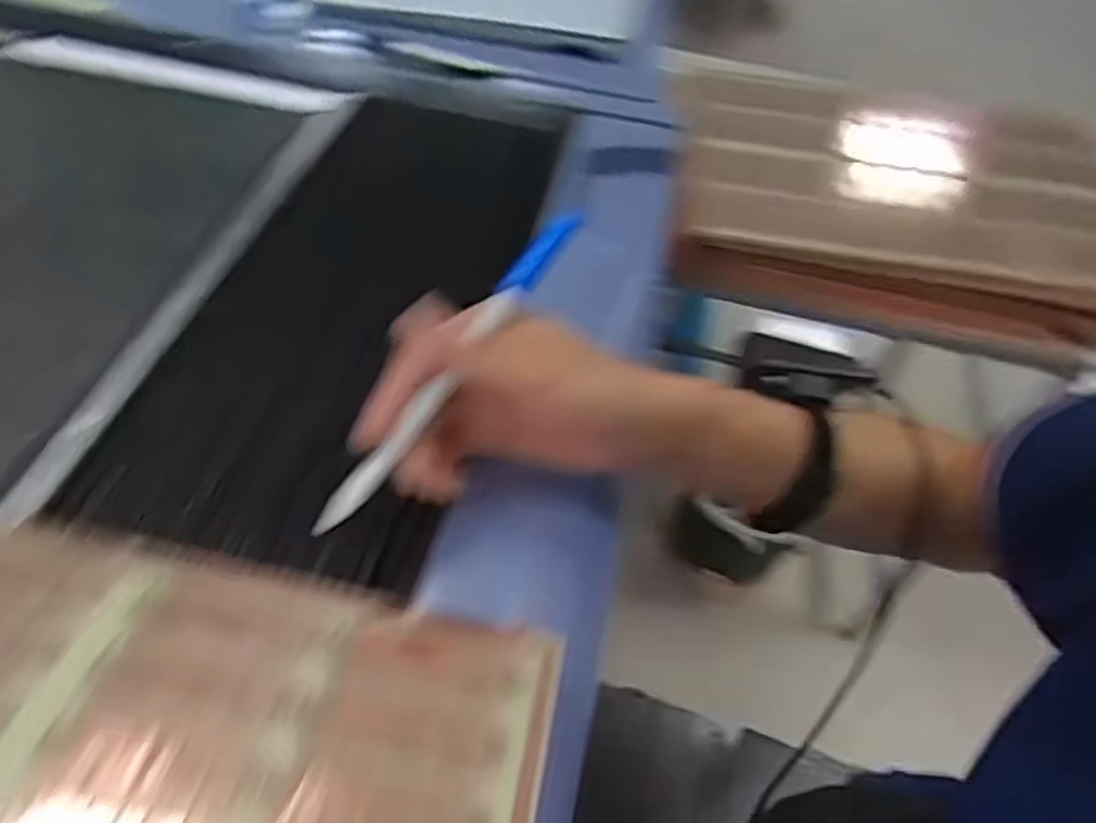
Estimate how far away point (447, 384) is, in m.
0.321
